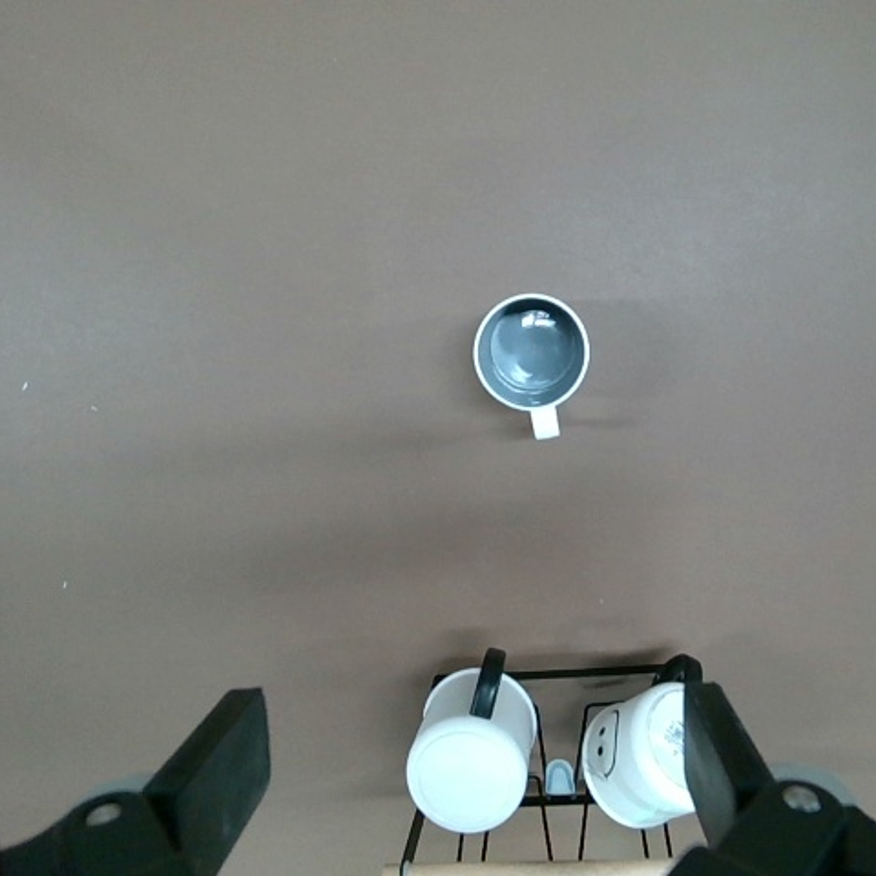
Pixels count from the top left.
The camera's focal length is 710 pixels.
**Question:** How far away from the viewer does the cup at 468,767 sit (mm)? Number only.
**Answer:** 500

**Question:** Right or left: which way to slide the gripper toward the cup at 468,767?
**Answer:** left

